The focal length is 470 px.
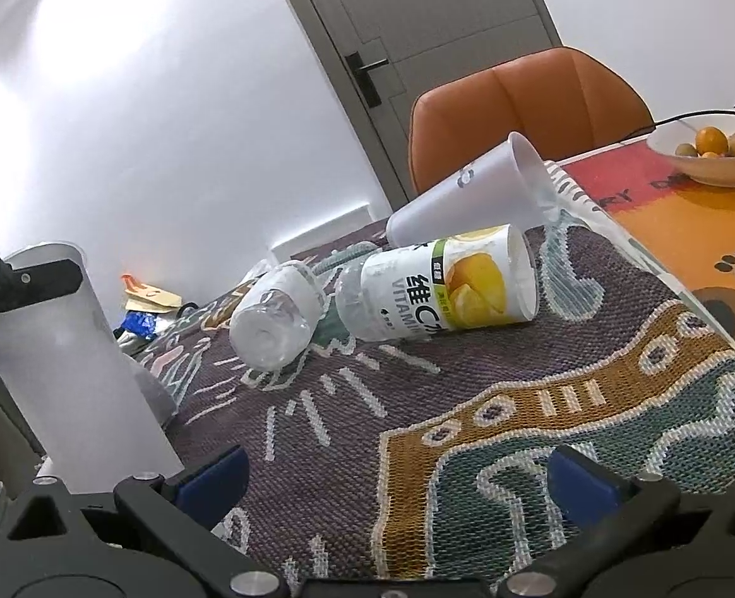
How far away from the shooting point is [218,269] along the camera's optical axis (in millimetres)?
2010

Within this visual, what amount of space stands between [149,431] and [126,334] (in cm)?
206.3

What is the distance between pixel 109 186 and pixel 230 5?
0.95 m

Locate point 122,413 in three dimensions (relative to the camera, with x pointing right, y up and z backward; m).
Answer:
(-0.129, -0.057, -0.217)

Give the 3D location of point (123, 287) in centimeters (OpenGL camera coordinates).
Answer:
(-119.3, 7.5, -208.5)

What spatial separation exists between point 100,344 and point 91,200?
2.12m

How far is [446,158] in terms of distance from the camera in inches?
31.82

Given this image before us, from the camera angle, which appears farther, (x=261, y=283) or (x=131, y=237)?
(x=131, y=237)

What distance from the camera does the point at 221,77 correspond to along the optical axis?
1670 mm

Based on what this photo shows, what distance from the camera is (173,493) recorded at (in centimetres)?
9.1

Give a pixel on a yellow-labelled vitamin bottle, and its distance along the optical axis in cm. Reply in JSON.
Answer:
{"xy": [444, 291], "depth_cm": 27.5}

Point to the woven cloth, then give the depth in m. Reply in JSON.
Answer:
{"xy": [507, 418], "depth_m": 0.206}

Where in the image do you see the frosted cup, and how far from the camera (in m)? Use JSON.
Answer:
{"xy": [72, 373], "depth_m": 0.199}

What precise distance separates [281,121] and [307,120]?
10.6cm

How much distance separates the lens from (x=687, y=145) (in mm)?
371

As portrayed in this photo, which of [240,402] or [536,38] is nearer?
[240,402]

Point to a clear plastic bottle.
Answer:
(274, 323)

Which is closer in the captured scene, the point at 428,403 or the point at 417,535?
the point at 417,535

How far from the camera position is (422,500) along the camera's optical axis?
7.60 inches

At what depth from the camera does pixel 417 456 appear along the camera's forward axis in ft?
0.71

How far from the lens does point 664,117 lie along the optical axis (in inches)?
40.32
